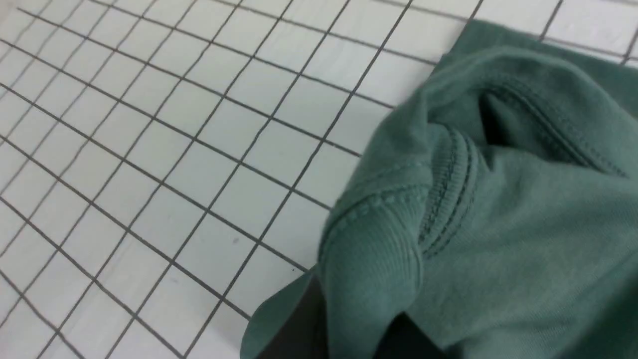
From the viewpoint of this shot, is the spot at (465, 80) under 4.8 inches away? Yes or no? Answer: No
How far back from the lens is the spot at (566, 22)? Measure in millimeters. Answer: Approx. 310 millimeters
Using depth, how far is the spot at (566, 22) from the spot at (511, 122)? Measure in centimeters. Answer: Approx. 10.4 centimeters
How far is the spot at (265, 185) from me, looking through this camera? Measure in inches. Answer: Approx. 13.2 inches
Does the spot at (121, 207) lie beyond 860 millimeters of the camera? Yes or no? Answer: No
